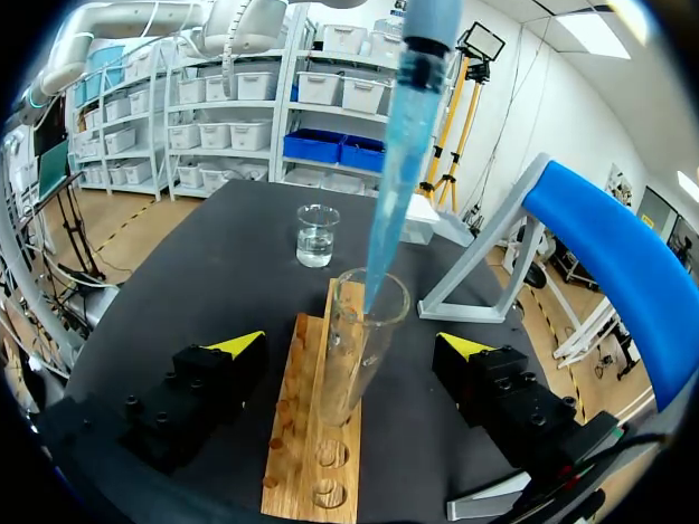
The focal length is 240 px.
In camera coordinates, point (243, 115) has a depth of 1793 mm.
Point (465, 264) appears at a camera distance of 270 mm.
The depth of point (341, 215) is 536 mm.
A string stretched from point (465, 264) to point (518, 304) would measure 1862 mm.
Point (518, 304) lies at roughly 1587 mm from the camera.
